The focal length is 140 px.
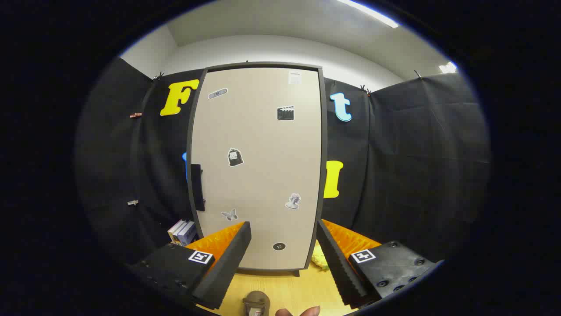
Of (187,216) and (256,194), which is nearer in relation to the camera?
(256,194)

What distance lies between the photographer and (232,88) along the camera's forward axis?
31.9cm

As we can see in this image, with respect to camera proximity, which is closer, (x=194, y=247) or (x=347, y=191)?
(x=194, y=247)

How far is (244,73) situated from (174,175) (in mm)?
792

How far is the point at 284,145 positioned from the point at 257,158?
7.2cm

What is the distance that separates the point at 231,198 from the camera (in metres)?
0.341

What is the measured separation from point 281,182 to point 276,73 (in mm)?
339

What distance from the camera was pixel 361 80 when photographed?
899mm

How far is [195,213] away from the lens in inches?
13.00

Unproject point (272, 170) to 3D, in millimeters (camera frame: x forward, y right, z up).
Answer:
(345, -27, -17)

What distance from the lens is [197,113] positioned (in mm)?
316

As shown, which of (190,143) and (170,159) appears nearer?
(190,143)

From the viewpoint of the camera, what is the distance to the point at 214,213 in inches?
13.35

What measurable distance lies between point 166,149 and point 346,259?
102.7 centimetres

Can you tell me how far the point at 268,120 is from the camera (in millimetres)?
334

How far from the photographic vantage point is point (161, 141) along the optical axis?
680mm

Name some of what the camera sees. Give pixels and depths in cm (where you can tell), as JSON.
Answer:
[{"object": "shoe cabinet", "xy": [258, 166], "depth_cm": 34.2}, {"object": "wooden table", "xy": [289, 289]}, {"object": "bust sticker", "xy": [293, 201], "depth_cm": 35.6}, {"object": "small dark round knob", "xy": [279, 246], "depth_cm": 36.3}, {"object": "dark bag-shaped sticker", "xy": [235, 157], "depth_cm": 33.5}, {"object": "clapperboard sticker", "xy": [285, 113], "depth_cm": 33.6}]

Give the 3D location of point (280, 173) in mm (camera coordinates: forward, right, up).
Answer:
(347, -8, -27)
